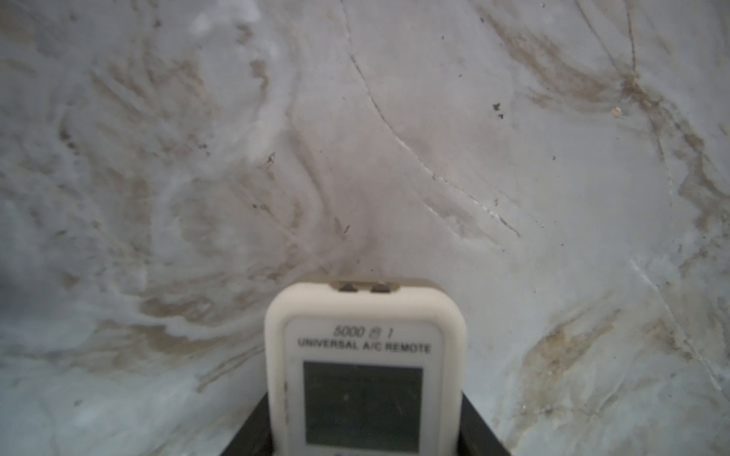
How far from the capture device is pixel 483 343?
11.2cm

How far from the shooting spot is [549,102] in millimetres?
117

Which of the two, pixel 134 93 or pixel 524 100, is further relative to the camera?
pixel 524 100

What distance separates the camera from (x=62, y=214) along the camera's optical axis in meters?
0.087

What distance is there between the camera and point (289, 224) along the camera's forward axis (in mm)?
99

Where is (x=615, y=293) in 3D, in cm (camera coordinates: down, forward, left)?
(2.4, 12.3, -12.3)

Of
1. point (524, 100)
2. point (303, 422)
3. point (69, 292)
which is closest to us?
point (303, 422)

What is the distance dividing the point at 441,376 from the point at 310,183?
75 mm

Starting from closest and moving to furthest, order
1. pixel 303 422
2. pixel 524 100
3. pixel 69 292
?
pixel 303 422
pixel 69 292
pixel 524 100

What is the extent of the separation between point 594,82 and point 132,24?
19.4cm

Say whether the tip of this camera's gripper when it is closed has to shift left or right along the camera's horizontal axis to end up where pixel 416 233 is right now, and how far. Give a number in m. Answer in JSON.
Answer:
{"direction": "right", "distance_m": 0.024}

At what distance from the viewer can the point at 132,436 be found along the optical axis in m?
0.090

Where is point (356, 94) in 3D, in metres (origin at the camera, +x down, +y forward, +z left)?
(-0.055, 0.103, 0.001)

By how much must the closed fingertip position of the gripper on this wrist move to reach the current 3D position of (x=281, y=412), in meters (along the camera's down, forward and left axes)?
(-0.012, -0.032, 0.018)

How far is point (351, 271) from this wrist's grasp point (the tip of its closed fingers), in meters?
0.040

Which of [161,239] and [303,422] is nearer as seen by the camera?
[303,422]

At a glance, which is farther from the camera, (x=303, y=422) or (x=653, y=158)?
(x=653, y=158)

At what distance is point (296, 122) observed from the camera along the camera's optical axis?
99 mm

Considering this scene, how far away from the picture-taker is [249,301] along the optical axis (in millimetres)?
97

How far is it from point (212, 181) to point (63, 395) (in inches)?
3.32

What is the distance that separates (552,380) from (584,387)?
0.058ft

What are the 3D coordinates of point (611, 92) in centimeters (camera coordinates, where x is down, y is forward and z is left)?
(-6.6, 12.3, -12.0)

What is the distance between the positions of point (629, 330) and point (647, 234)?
0.148 feet

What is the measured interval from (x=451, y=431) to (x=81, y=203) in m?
0.132

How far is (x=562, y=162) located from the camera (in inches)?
4.66

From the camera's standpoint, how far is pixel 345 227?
0.102m

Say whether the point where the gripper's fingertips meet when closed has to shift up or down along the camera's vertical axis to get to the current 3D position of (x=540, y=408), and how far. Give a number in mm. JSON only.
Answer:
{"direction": "down", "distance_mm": 21}
